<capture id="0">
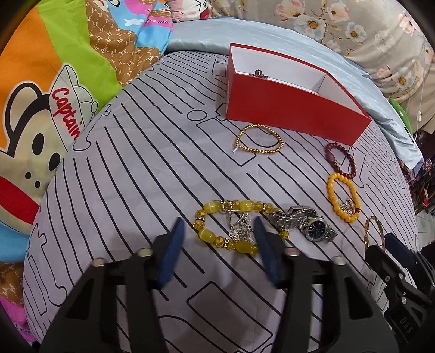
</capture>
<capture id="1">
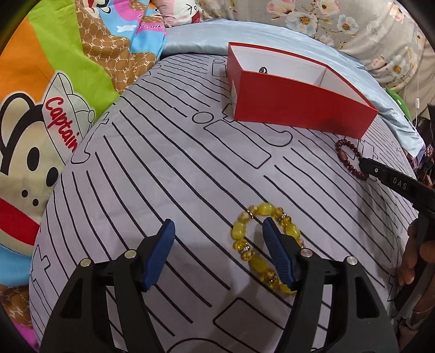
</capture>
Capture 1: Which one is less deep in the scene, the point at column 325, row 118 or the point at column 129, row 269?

the point at column 129, row 269

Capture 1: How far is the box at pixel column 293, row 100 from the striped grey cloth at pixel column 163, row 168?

approximately 15.8 cm

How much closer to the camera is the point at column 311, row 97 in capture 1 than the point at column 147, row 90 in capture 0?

7.1 cm

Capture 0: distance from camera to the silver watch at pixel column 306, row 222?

approximately 13.7 cm

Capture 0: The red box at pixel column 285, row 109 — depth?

approximately 18.1 cm

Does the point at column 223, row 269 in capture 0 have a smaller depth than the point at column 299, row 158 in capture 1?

yes

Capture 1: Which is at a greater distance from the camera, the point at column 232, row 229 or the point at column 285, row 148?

the point at column 285, row 148

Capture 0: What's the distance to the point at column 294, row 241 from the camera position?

approximately 13.5 cm

